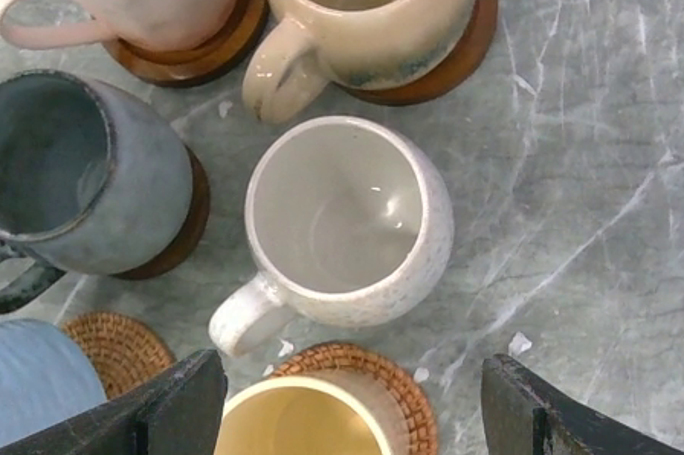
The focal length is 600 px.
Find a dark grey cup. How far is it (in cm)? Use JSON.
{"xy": [77, 180], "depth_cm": 34.2}
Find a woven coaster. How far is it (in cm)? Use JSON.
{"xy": [327, 356], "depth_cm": 33.2}
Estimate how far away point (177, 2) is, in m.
0.301
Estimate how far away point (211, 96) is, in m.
0.358
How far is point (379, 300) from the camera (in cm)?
25.1
